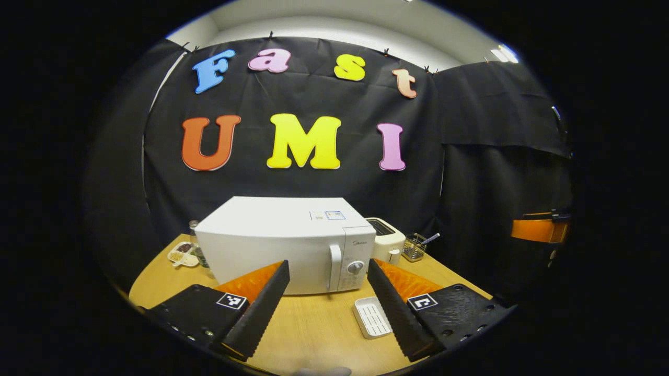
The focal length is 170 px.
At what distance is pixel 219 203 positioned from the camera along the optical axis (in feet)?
2.002

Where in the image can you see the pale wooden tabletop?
(313, 339)

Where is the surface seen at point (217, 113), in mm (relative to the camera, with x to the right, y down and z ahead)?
(-532, -399, 546)

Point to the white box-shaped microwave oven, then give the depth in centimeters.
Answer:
(282,243), 28.8 centimeters

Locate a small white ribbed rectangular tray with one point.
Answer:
(371, 317)

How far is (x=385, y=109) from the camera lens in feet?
2.608

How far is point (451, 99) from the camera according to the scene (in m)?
0.731

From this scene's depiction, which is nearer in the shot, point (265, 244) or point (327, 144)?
point (265, 244)

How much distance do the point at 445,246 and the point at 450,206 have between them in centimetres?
29.3

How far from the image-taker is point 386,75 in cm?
75.6

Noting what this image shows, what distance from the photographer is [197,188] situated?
22.00 inches

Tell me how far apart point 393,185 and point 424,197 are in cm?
24.9

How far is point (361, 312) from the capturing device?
1.000ft

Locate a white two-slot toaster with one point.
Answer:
(385,238)

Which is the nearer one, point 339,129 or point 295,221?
point 295,221

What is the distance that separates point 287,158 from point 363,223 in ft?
1.658

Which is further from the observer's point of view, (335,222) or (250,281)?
(335,222)

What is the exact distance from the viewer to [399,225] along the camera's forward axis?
90.7 centimetres

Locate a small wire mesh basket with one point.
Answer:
[414,248]

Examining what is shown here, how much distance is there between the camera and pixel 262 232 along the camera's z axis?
279mm

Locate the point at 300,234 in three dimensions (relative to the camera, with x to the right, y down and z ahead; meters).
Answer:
(-0.062, 0.092, 0.295)

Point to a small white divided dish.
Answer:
(182, 257)

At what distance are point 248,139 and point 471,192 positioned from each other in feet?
3.998
